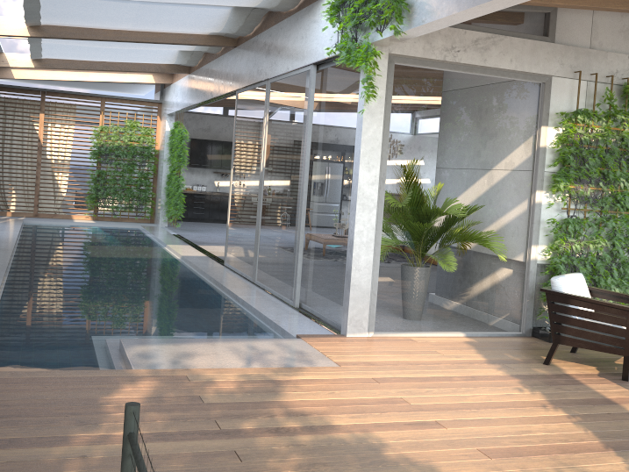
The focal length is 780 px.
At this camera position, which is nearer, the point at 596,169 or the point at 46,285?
the point at 596,169

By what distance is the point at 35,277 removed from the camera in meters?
10.0

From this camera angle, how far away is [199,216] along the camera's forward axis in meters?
21.4

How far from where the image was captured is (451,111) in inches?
294

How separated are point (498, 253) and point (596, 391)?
2149 mm

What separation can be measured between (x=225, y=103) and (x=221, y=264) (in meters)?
9.80

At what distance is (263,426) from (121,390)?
3.53 ft

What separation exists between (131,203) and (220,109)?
4145mm

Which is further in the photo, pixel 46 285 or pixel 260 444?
pixel 46 285

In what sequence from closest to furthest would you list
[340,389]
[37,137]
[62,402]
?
[62,402] < [340,389] < [37,137]

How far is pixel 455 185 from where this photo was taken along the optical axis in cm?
755

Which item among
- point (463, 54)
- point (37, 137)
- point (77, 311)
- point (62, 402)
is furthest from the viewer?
point (37, 137)

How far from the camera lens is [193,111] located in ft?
71.2

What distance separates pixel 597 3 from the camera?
7234 mm

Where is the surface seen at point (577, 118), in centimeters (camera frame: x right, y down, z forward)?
(261, -116, 764)

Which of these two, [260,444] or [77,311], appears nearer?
[260,444]

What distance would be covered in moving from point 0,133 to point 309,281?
13260mm

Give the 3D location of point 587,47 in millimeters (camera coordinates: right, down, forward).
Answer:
(2804, -1933, 7873)

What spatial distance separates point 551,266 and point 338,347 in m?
2.50

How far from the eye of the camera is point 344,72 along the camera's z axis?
7874 millimetres

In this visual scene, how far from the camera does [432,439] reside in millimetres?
4532

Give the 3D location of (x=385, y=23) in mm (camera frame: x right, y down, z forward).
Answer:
(606, -1814, 6550)

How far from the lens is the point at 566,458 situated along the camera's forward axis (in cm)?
436
